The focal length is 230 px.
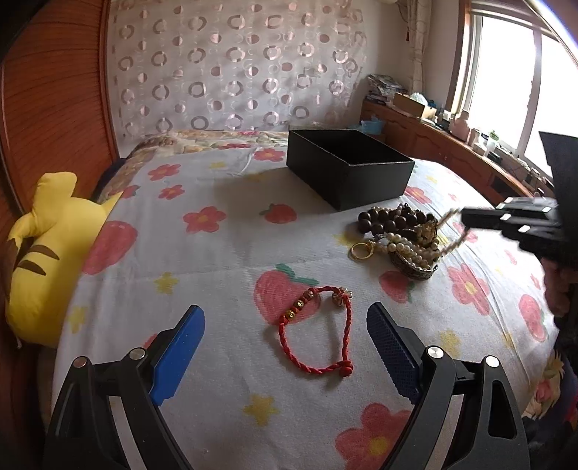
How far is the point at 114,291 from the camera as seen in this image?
0.14 m

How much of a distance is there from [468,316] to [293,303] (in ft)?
0.55

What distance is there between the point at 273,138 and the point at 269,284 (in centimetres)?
122.2

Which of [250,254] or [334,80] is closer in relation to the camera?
[250,254]

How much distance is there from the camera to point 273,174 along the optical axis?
0.31m

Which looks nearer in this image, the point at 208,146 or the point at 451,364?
the point at 451,364

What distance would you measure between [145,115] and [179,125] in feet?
1.18

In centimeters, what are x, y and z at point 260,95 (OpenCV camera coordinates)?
(-24.6, -124.3, 174.2)

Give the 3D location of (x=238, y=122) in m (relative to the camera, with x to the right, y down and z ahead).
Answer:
(-0.451, -1.031, 1.860)

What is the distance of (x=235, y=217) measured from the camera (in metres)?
0.23

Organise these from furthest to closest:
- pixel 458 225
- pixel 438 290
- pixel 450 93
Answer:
pixel 450 93 > pixel 458 225 > pixel 438 290

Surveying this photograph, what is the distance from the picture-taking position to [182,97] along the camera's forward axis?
5.041 feet

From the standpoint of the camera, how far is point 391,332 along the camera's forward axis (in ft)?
0.27

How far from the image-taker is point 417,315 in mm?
155

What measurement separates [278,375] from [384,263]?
13.6 cm

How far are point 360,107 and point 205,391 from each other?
248.4 cm

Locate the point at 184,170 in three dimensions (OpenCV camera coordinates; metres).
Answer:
(-0.154, -0.097, 0.303)

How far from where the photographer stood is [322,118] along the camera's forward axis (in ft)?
6.55

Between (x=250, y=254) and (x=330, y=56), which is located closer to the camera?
(x=250, y=254)

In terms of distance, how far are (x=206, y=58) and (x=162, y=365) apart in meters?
2.11

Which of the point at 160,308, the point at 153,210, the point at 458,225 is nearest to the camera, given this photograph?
the point at 160,308

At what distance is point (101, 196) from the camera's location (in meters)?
0.62

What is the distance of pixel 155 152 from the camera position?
0.93 meters
